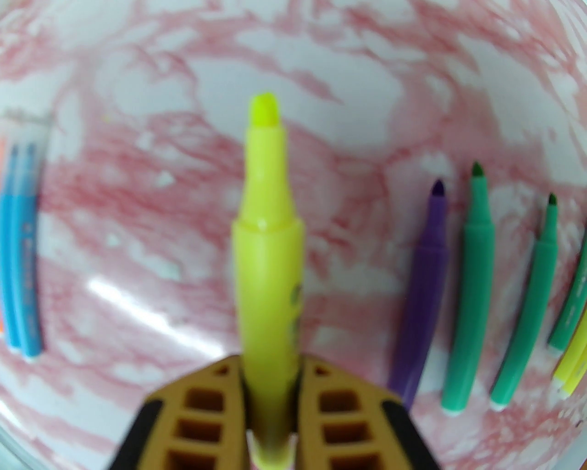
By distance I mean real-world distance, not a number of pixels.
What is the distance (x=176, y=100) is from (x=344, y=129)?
0.228 feet

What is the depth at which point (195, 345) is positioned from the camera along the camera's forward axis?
122 millimetres

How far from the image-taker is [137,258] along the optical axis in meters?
0.120

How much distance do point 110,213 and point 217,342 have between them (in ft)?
0.237

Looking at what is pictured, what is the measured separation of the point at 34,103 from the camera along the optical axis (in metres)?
0.117

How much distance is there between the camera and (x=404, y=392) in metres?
0.107

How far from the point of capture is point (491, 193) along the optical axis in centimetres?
11.3

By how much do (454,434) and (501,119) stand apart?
0.179 m

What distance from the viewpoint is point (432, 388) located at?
12.0 cm

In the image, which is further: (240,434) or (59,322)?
(59,322)

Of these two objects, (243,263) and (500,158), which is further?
(500,158)

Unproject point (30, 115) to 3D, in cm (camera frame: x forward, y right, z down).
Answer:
(11.8, -13.7, -5.9)

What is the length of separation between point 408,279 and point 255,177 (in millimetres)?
88

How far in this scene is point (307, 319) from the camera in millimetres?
119

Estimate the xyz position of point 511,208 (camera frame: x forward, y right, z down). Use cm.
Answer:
(11.3, 11.4, -0.7)

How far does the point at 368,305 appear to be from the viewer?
0.118 metres

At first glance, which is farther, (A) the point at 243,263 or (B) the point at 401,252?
(B) the point at 401,252

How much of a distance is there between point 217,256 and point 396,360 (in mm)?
87

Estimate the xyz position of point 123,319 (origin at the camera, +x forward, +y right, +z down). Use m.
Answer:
(0.122, -0.070, 0.045)

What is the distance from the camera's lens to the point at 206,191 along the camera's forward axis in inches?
4.62

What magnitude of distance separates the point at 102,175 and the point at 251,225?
0.094m
